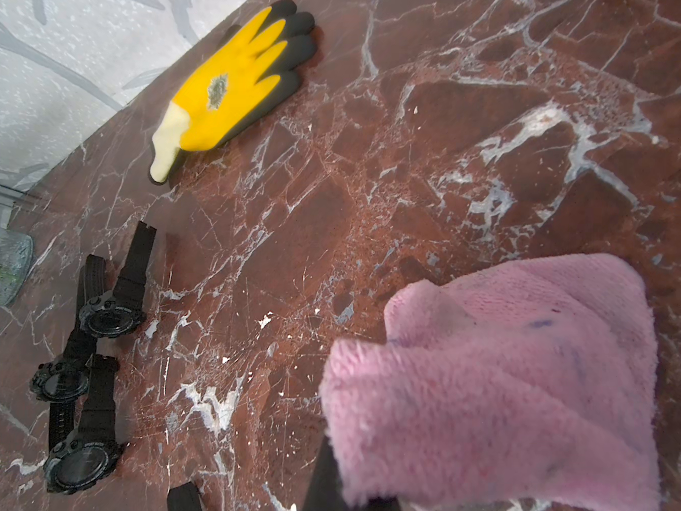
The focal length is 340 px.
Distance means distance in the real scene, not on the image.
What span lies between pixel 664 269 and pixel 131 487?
1.388ft

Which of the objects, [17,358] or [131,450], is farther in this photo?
[17,358]

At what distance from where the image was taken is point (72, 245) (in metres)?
0.525

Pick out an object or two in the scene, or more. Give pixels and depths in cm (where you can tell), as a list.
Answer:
- pink cloth [493, 389]
- marbled bench [557, 142]: 19.6 cm

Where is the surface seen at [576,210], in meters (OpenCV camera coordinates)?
(0.130, -0.023, 0.183)

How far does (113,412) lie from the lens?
1.128 ft

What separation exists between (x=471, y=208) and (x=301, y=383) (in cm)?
16.3

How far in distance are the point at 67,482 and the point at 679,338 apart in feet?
1.506

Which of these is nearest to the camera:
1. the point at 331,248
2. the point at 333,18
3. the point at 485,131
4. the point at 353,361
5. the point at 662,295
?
the point at 353,361

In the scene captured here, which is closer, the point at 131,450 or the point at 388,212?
the point at 388,212

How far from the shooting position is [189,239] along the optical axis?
367 mm

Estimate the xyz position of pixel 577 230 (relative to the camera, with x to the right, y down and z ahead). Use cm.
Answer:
(12.8, -1.3, 18.1)

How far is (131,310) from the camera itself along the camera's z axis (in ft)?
1.156

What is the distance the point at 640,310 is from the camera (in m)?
0.149

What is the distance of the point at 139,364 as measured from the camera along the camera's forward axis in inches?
14.20

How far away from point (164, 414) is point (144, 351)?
0.071 m

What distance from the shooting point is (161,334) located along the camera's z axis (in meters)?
0.353

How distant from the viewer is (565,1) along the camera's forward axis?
8.36 inches
